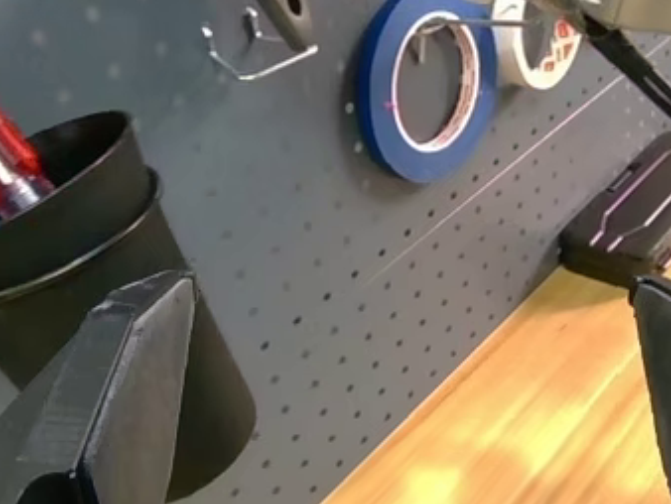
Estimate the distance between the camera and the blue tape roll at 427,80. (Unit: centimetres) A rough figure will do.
47
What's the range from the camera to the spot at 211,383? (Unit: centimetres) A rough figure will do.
27
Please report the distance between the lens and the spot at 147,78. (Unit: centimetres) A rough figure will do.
34
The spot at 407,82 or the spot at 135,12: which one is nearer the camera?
spot at 135,12
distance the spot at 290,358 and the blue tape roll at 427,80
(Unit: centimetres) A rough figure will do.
18
